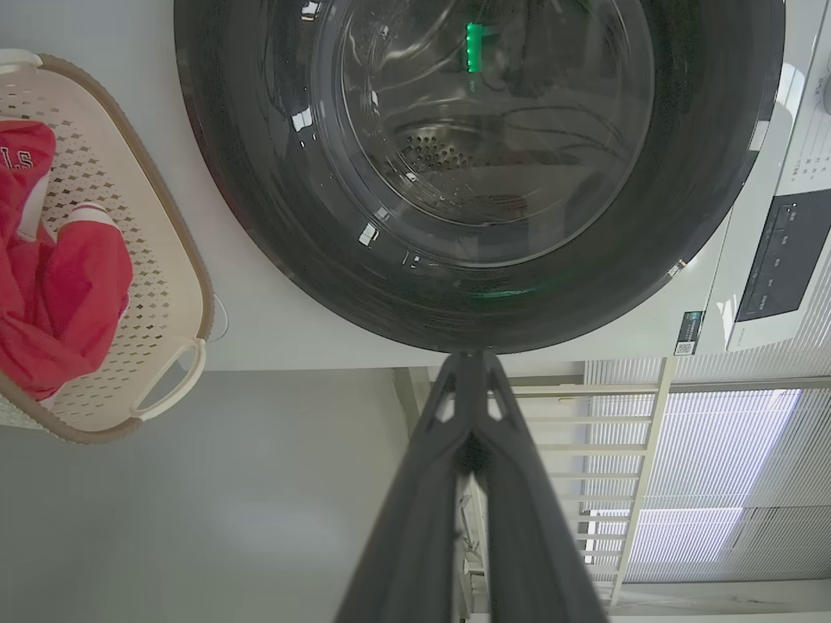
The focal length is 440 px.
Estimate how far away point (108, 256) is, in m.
0.361
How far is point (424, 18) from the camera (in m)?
0.387
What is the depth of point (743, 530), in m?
2.228
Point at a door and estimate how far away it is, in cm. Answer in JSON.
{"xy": [256, 202], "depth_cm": 38.9}
